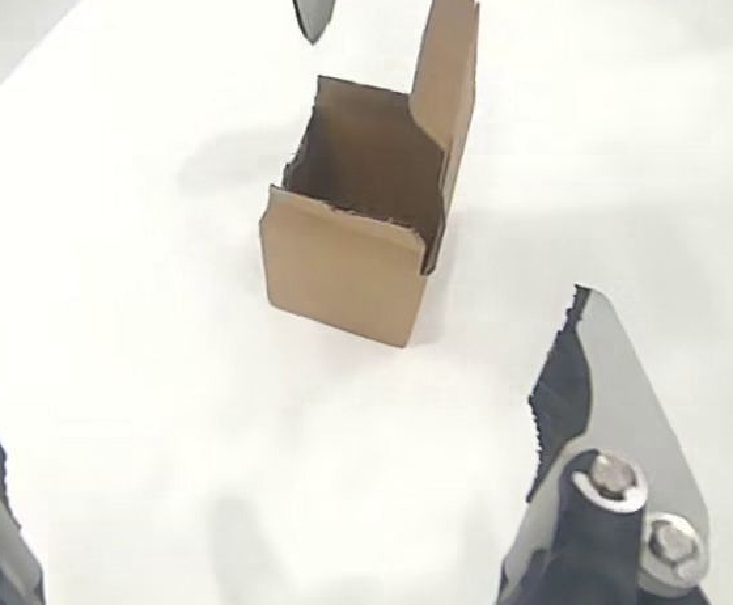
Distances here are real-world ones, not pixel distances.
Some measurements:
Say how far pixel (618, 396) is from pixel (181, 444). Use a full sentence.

Between pixel (618, 396) and pixel (181, 444), the distance is 267 mm.

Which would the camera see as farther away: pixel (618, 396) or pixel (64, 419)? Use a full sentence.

Of the two, pixel (618, 396) and pixel (64, 419), the farther is pixel (64, 419).

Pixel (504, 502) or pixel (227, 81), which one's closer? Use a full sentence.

Of pixel (227, 81) and pixel (504, 502), the one in front from the camera's view is pixel (504, 502).

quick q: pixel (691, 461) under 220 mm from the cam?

No

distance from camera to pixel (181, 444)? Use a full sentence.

Along the camera's viewing axis, pixel (181, 444) is 323 mm out.

